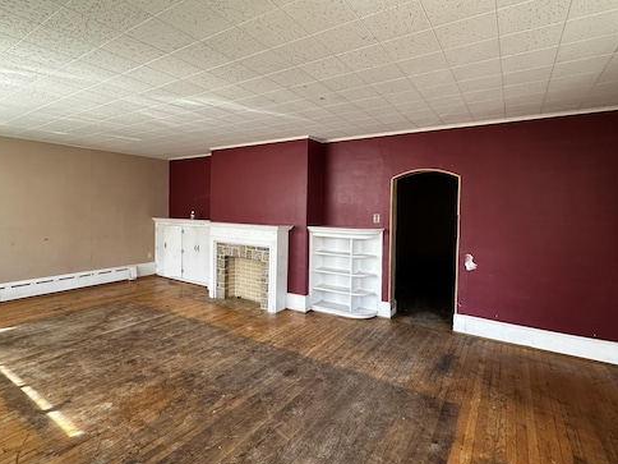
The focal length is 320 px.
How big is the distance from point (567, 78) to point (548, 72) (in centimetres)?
31

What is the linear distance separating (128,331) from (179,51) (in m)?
3.64

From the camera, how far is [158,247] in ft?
25.4

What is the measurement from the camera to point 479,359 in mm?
3884

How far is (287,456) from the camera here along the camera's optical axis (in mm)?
2268

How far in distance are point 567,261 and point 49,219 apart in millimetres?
8433

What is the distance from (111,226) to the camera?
275 inches

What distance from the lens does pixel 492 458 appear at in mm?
2357

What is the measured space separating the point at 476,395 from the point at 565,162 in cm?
298

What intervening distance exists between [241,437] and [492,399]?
2.24 m

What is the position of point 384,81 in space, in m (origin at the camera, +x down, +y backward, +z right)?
(-1.42, -2.97, 0.70)

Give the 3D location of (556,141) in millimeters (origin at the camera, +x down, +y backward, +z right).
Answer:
(-1142, -4067, 3042)

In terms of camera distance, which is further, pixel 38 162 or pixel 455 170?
pixel 38 162

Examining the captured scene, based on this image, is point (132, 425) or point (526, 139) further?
point (526, 139)

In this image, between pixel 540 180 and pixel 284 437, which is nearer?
pixel 284 437

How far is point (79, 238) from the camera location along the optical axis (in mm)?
6447

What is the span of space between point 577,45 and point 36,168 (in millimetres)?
7858

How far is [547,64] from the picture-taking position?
263cm

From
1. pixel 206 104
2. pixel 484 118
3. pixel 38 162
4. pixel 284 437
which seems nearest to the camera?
pixel 284 437

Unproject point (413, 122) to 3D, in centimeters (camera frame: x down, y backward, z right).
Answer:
(-154, -445, 142)

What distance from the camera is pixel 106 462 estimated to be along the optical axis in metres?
2.14

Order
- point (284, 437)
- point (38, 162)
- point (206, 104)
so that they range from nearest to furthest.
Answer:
point (284, 437) → point (206, 104) → point (38, 162)

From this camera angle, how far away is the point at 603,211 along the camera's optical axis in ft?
12.7
